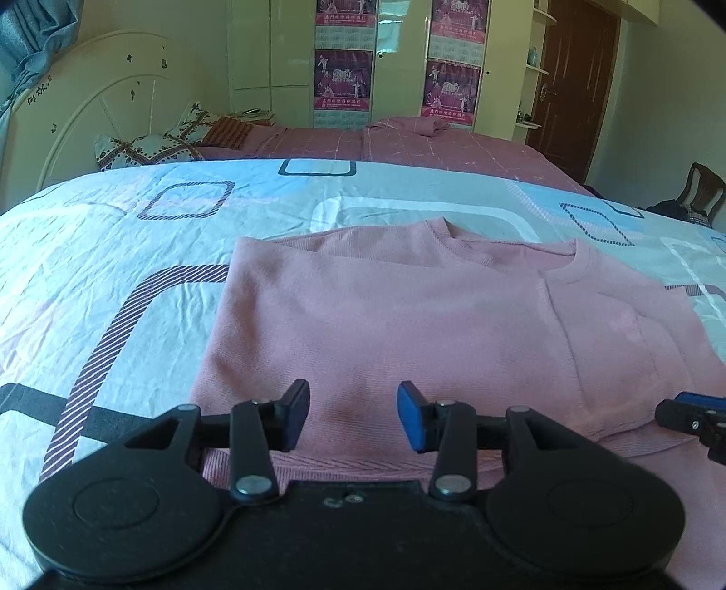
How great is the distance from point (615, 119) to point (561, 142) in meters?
0.722

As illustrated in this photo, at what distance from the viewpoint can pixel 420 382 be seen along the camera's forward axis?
0.193 m

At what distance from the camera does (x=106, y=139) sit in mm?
832

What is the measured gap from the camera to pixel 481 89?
1.919 metres

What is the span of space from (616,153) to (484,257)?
3449 mm

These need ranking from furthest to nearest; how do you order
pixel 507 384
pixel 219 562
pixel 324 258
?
pixel 324 258, pixel 507 384, pixel 219 562

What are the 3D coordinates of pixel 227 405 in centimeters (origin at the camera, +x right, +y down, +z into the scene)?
(-7.0, 5.2, 16.9)

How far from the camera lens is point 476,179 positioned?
456 millimetres

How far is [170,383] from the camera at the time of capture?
0.184 meters

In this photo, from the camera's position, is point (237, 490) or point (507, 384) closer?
point (237, 490)

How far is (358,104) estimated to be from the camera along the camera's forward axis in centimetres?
203.7

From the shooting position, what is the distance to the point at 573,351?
205 mm

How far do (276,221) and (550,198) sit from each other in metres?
0.408

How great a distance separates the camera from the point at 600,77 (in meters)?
1.985

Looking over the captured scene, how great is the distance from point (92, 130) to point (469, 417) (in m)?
1.287

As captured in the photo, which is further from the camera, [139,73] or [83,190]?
[139,73]

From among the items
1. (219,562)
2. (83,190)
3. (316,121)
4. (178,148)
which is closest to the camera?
(219,562)

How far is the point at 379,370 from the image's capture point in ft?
0.651

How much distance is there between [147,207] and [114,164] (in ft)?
2.700

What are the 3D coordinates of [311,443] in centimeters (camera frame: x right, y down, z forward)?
(-2.2, 6.8, 16.0)

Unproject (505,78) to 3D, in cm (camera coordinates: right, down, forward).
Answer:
(107.7, -165.0, 183.9)

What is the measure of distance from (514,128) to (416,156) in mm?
1524

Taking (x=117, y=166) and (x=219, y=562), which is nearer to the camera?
(x=219, y=562)
